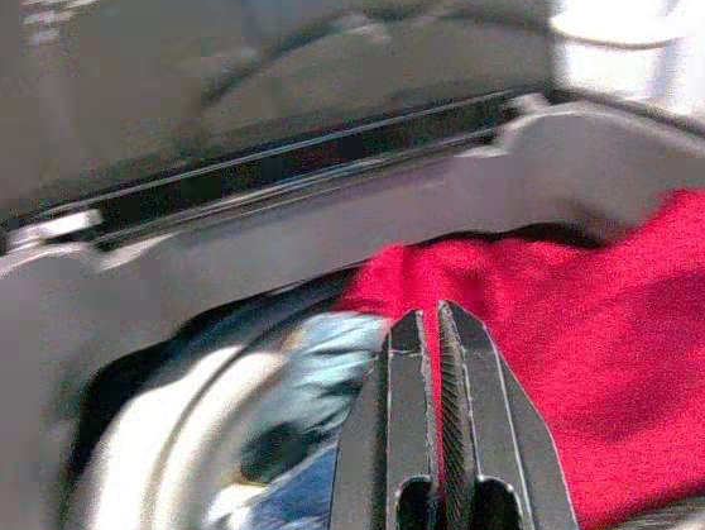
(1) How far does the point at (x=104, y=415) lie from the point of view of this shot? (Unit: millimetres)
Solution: It's roughly 352mm from the lens.
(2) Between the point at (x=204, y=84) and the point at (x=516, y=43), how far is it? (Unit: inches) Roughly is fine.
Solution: ~9in
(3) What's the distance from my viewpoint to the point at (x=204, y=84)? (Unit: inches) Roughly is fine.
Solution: Roughly 14in from the viewpoint.
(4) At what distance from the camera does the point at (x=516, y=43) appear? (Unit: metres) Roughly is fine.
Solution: Approximately 0.39m.
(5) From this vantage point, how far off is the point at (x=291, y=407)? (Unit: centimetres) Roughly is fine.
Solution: Depth: 28cm.
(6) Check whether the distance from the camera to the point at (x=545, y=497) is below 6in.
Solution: yes
